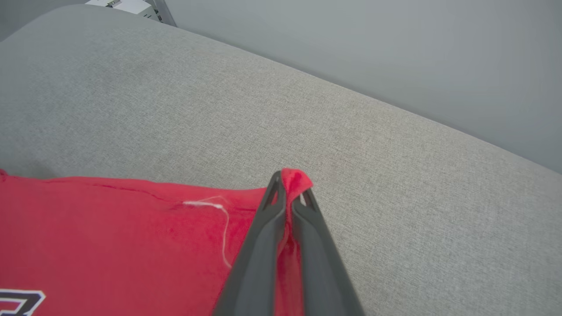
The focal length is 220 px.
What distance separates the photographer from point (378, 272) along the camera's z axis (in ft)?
0.633

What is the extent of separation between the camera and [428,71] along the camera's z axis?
37.4 cm

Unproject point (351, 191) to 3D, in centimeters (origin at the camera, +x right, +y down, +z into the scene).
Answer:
(7.5, 3.6, 22.7)

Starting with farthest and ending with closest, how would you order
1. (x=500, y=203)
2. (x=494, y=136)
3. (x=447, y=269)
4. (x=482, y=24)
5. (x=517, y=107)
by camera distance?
(x=494, y=136), (x=517, y=107), (x=482, y=24), (x=500, y=203), (x=447, y=269)

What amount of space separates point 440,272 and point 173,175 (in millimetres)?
280

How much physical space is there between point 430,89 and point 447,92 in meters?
0.027

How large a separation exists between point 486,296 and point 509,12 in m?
0.336

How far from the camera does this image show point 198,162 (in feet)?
0.789

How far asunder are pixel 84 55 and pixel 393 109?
0.474 metres

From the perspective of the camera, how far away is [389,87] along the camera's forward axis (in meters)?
0.443

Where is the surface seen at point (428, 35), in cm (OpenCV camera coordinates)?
(23.3, -19.1, 33.0)

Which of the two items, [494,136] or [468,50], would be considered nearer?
[468,50]

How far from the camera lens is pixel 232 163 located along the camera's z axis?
0.240 m

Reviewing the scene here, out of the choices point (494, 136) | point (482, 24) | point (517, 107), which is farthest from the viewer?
point (494, 136)

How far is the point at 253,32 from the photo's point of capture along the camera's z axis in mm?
535

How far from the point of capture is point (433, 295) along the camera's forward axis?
0.606ft

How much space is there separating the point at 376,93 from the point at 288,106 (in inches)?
11.12

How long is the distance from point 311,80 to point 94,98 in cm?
30.1

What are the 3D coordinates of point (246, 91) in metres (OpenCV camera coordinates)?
(-0.046, -0.088, 0.291)

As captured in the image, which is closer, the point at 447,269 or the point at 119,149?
the point at 447,269

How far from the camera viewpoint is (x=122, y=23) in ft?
1.221

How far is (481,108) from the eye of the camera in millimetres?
370
